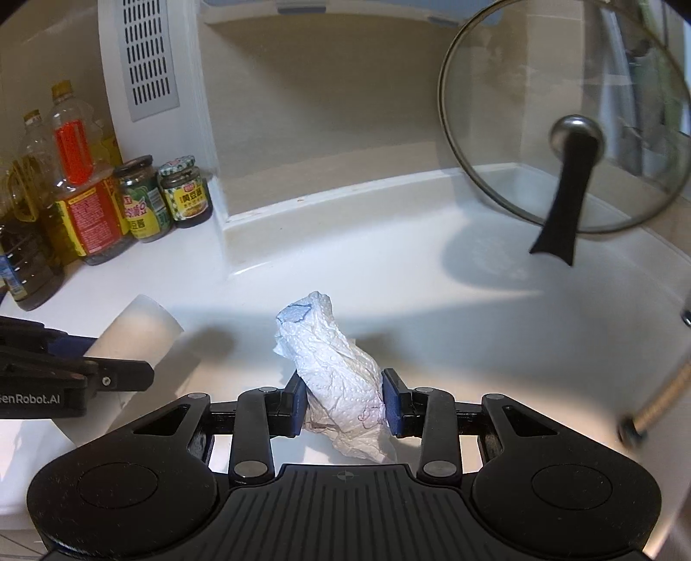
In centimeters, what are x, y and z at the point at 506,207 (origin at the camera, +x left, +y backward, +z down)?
(-23.0, -40.4, -12.7)

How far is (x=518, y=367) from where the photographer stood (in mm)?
221

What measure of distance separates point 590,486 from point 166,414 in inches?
4.07

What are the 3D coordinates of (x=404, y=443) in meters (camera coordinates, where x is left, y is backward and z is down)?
(-0.035, -0.174, 0.087)

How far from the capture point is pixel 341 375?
0.406ft

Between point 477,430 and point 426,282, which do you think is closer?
point 477,430

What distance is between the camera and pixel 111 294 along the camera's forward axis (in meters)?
0.330

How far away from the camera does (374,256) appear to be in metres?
0.347

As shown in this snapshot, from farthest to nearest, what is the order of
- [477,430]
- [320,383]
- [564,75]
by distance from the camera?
[564,75] → [320,383] → [477,430]

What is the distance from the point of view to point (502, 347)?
238 millimetres

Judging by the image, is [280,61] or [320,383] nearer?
[320,383]

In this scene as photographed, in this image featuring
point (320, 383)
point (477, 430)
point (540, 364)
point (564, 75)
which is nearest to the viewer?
point (477, 430)

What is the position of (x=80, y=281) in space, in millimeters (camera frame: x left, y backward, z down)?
(396, -361, -22)

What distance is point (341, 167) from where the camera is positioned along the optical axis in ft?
1.117

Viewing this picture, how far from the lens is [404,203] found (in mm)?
391

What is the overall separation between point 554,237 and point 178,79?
56.8cm

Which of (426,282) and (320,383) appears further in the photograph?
(426,282)

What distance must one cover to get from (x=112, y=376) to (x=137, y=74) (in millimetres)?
464

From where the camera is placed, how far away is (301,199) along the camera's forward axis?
13.34 inches

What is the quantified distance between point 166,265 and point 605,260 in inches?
22.79

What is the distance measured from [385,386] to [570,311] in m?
0.253

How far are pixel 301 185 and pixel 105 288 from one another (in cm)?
29.3

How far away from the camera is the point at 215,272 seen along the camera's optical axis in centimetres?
34.2
